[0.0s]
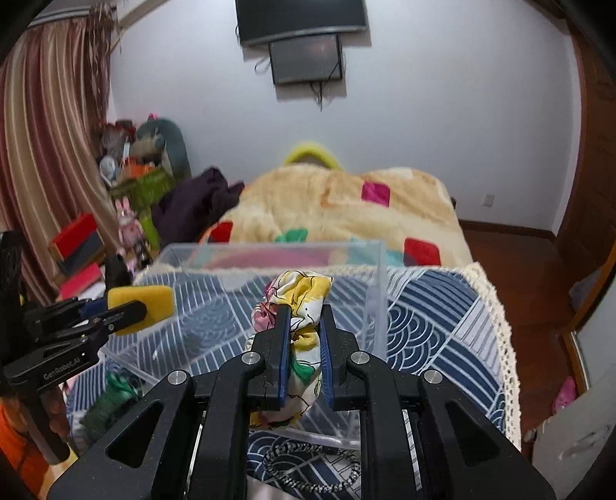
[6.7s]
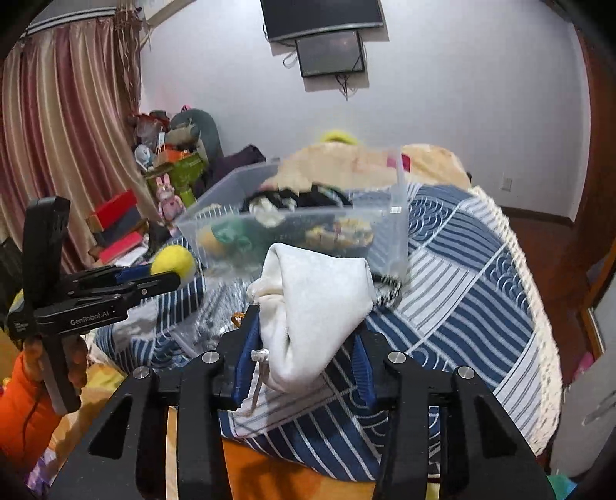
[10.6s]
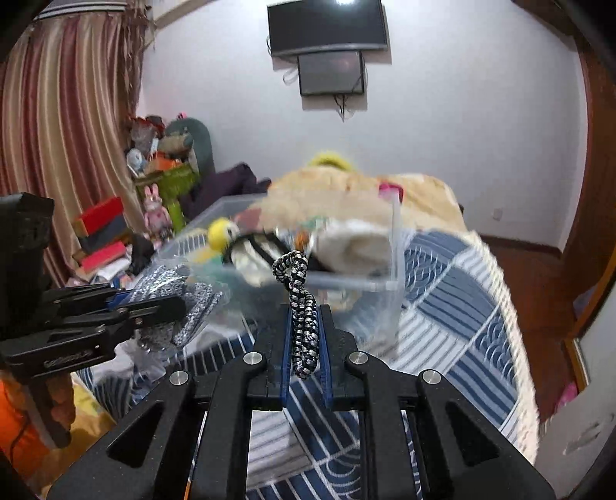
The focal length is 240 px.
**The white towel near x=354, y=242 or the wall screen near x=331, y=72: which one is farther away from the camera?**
The wall screen.

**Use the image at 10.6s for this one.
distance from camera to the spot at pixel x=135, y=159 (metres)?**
1.466 metres.

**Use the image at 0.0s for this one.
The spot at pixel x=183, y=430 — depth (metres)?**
0.047 metres.

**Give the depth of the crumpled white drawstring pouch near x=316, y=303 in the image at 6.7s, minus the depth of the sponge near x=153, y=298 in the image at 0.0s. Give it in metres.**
-0.081 metres.

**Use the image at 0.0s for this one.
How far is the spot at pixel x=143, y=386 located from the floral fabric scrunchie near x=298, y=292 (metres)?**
0.228 metres.

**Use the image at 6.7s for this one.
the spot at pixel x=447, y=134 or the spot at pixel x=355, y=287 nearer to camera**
The spot at pixel x=355, y=287.

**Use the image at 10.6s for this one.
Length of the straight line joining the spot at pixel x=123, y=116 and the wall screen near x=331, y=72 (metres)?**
1.719 metres.

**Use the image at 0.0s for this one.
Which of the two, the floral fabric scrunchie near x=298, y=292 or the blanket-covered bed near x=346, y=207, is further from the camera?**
The blanket-covered bed.

